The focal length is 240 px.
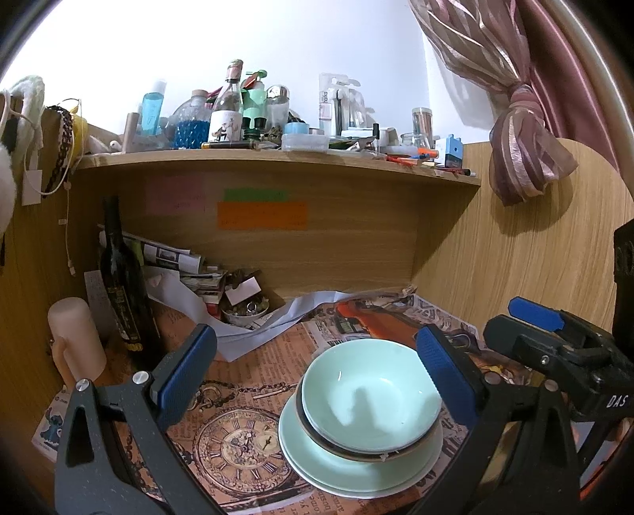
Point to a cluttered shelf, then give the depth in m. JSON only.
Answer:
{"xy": [277, 162], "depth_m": 0.322}

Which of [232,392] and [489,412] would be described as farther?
[232,392]

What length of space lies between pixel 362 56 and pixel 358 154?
16.69 inches

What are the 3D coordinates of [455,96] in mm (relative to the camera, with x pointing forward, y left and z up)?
(467, -371, 426)

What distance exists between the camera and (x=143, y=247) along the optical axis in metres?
0.352

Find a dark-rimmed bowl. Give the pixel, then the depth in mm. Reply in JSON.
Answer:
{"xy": [350, 446], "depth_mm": 157}

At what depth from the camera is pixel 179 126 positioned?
294 mm

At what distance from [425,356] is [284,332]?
418 mm

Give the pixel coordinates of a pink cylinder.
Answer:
[75, 344]

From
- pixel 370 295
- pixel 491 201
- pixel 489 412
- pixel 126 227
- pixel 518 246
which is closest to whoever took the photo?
pixel 489 412

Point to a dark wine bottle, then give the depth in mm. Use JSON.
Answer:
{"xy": [118, 277], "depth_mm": 267}

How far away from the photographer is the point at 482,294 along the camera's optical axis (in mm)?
415

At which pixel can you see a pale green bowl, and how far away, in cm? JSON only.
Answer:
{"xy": [370, 396], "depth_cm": 24.7}

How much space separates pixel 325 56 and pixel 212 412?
0.771 meters

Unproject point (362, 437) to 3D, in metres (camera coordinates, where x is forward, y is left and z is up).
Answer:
(0.194, -0.047, -0.186)

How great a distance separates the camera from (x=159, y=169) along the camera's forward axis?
1.214ft

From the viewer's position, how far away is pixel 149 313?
1.034 ft

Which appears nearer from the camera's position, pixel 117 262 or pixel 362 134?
pixel 117 262

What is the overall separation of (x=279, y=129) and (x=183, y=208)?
0.274 metres

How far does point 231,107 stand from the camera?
0.993 ft

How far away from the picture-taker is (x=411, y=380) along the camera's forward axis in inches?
9.56

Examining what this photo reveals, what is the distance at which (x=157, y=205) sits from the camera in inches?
17.95
